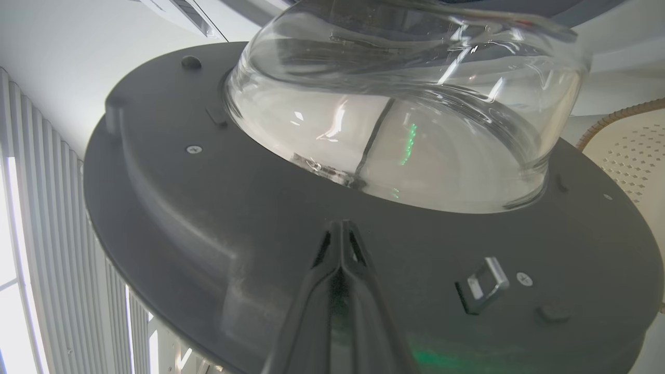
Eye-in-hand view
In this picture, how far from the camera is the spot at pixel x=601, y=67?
277 millimeters
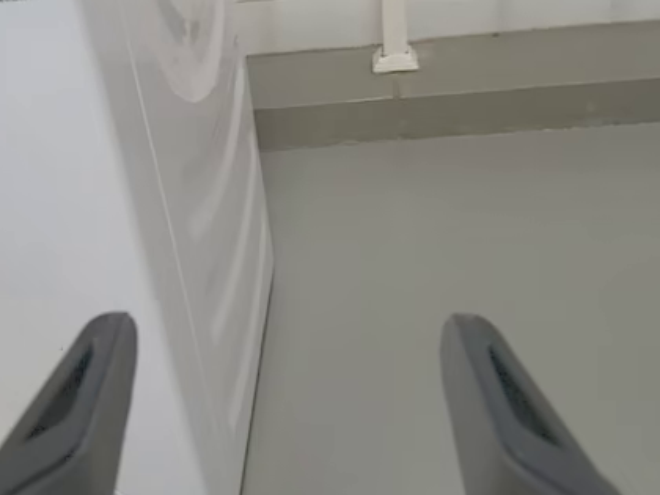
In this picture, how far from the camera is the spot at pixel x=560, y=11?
1402 millimeters
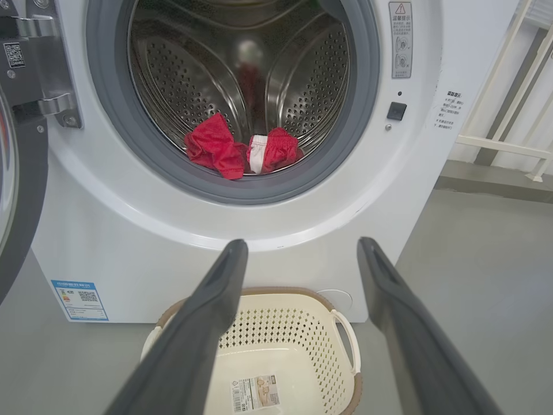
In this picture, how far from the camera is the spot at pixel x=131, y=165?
383 millimeters
